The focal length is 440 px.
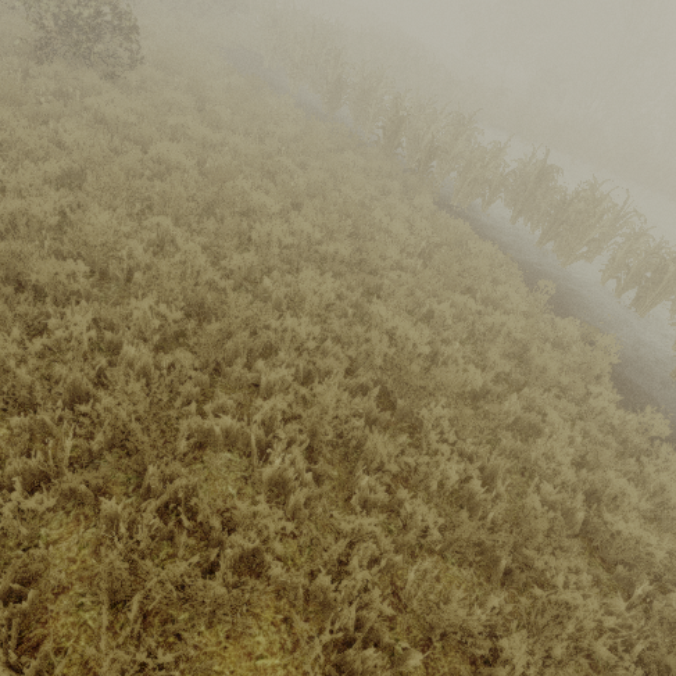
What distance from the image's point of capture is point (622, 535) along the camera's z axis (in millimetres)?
4497

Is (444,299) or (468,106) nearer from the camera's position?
(444,299)

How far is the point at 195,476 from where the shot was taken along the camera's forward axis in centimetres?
380

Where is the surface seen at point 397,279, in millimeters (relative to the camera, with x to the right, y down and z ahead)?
(1023, -1000, 7441)

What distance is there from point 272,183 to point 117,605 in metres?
7.12

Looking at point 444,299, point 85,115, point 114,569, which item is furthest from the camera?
point 85,115

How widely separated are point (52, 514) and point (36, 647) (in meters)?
0.81

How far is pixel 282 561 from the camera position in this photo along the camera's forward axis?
12.6ft

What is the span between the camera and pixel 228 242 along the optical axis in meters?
6.39

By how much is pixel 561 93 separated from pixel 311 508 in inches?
1355

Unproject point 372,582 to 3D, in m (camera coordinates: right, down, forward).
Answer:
(0.29, 1.98, 3.73)

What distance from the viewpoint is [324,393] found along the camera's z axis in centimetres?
471

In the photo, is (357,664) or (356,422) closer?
(357,664)

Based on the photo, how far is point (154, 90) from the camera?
9852mm

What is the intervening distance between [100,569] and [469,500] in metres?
3.36

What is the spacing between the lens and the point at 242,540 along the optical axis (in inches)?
139

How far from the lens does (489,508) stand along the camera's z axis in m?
4.80

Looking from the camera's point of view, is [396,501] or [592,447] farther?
[592,447]

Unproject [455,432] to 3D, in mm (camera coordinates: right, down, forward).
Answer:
(1366, 1075, 5119)

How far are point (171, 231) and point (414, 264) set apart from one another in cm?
405

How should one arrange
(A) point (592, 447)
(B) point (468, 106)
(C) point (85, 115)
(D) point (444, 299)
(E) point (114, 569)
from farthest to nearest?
(B) point (468, 106)
(C) point (85, 115)
(D) point (444, 299)
(A) point (592, 447)
(E) point (114, 569)

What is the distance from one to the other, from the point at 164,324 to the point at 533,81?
33105 millimetres

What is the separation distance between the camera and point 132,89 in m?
10.9
